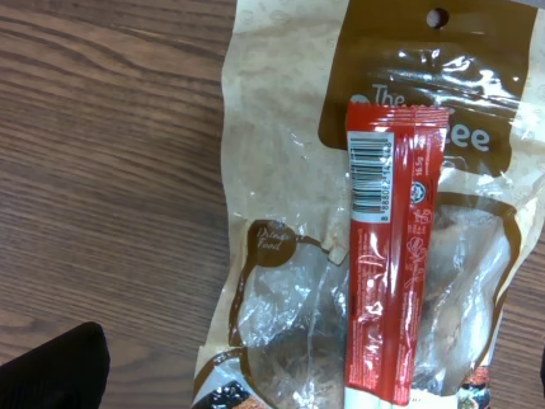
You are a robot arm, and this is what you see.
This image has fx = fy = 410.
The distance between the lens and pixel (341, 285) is 170 mm.
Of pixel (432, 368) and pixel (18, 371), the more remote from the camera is pixel (432, 368).
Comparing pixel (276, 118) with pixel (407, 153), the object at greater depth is pixel (276, 118).
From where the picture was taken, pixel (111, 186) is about 207 mm away.
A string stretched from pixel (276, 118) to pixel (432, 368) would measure 125 mm.
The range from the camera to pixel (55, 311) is 242 mm.
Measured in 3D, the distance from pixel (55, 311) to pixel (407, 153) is 210 mm.
